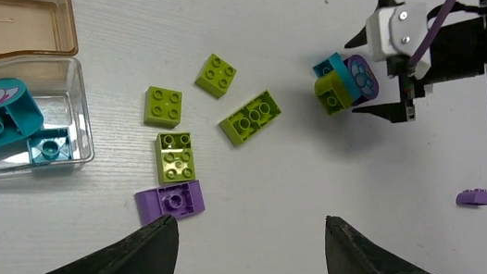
- A curtain is raised over the photo from its bottom edge. Which of the teal-blue lego near <7, 115> or the purple lego near <181, 200> gets covered first?
= the purple lego
- Suppose a pointer is wrongly resting on the purple lego near <181, 200> instead of the teal-blue lego near <7, 115>. To fix it, should it slide left or right in the picture?
= left
- Which of left or right would make the claim 'the teal-blue lego near <7, 115> isn't on the gripper's ___' the truth, judging by the camera view?
= right
- With image rows numbered from the top starting at zero, is the row number of the purple lego near <181, 200> larger than that of the teal-blue lego near <7, 115>?
= yes
